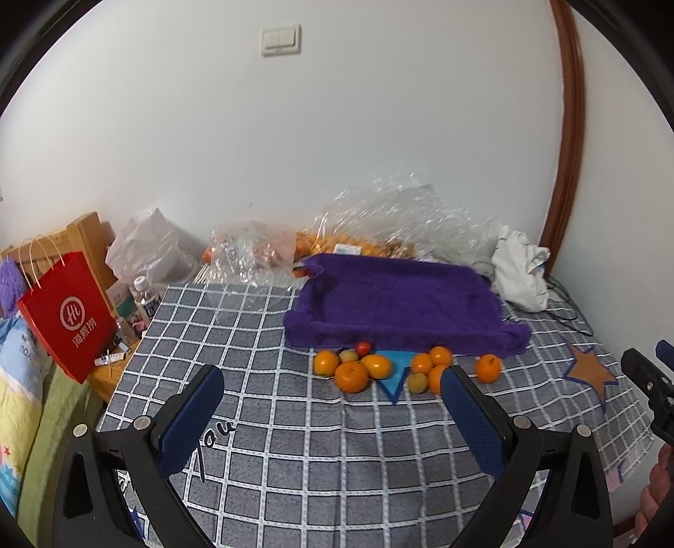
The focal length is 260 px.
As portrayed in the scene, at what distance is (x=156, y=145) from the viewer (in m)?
0.485

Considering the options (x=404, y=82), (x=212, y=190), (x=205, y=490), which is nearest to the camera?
(x=205, y=490)

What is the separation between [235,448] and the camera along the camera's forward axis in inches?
9.25

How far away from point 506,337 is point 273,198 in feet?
1.890

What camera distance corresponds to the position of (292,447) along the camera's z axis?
244 millimetres

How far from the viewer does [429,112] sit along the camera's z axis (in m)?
0.462

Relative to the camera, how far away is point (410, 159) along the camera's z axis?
1.752 feet

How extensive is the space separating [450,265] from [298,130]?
450mm

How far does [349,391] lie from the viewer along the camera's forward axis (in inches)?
11.83

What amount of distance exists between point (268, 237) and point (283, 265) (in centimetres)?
7.6

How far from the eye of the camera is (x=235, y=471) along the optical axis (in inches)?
8.38

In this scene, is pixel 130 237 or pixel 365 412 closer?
pixel 365 412

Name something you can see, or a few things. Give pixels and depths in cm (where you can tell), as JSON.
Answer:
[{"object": "red paper bag", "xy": [70, 316]}, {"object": "purple towel-lined tray", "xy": [400, 295], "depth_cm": 46.7}]

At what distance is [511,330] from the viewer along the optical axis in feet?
1.123

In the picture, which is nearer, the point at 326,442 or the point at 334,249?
the point at 326,442

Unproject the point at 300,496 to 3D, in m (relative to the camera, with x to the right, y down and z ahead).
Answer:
(-0.032, 0.204, 0.199)

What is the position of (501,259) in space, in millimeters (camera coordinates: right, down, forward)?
(385, -76, 502)

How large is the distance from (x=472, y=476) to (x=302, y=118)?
2.282 ft
